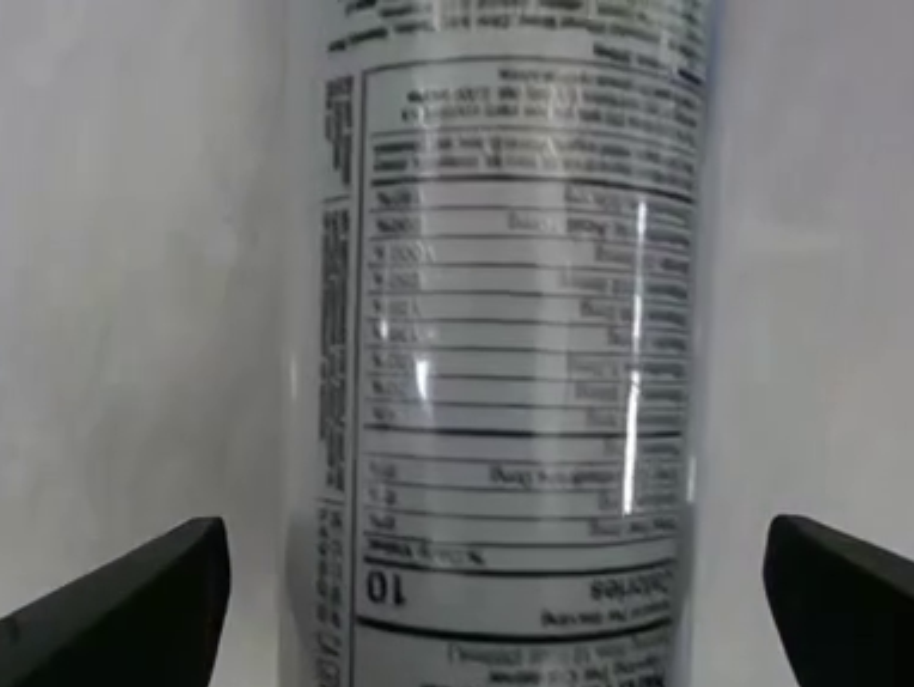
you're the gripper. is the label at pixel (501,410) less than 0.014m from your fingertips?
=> no
